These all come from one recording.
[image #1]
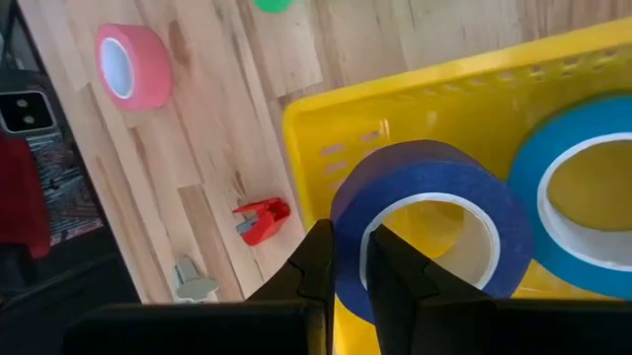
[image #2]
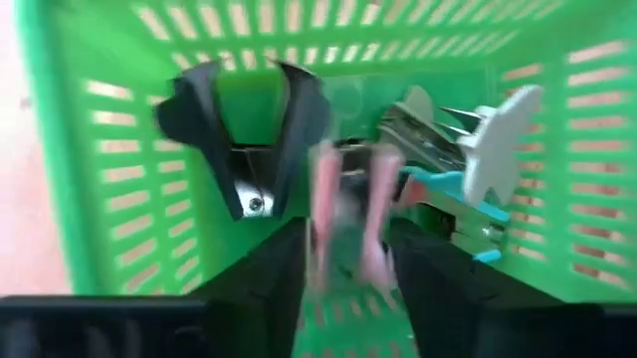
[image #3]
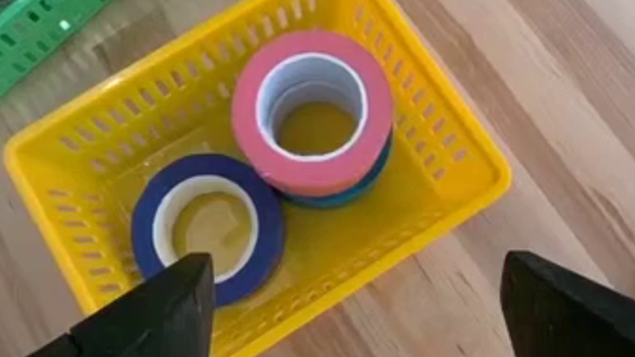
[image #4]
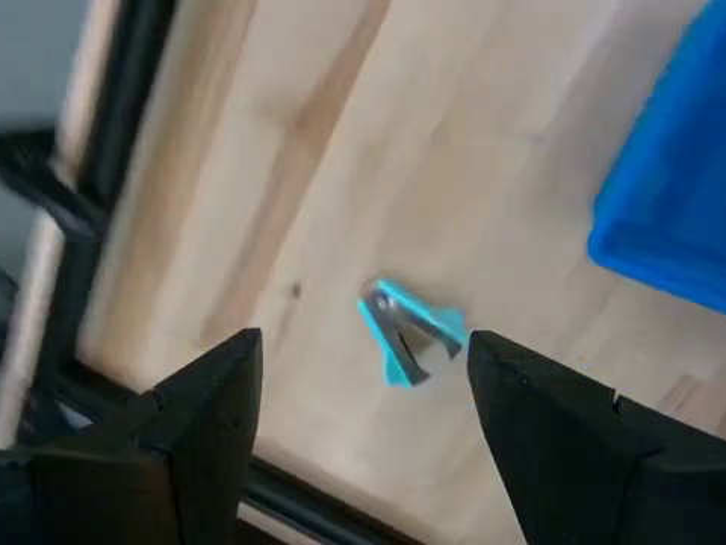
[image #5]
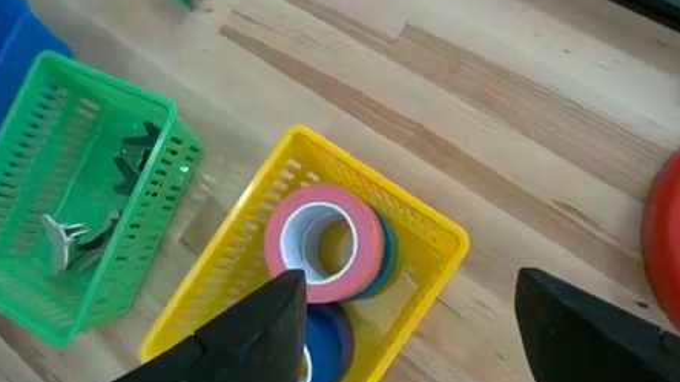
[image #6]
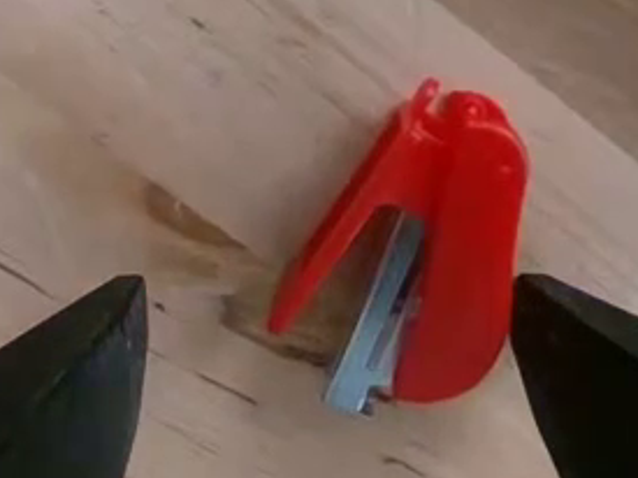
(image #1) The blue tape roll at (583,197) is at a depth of 12 centimetres.
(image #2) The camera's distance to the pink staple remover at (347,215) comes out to 10 centimetres.
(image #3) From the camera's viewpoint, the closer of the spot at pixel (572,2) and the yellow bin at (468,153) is the yellow bin at (468,153).
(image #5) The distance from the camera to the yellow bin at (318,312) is 26 centimetres.
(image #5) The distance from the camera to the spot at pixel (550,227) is 28 centimetres.
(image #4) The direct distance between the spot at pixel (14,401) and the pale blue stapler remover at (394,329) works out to 26 centimetres.
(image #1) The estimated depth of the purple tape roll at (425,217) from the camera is 16 centimetres.
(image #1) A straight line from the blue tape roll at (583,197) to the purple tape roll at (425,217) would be 6 centimetres long.
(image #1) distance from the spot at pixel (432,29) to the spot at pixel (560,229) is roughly 9 centimetres
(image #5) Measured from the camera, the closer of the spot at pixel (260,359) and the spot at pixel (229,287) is the spot at pixel (260,359).
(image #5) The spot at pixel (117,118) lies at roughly 37 centimetres from the camera.
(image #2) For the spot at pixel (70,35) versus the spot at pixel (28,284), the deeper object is the spot at pixel (28,284).
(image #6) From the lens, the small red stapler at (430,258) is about 11 centimetres away.
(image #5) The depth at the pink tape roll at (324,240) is 31 centimetres.
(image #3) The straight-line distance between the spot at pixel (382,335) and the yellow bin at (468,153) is 9 centimetres.
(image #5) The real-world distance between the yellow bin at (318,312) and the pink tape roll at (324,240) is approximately 5 centimetres.
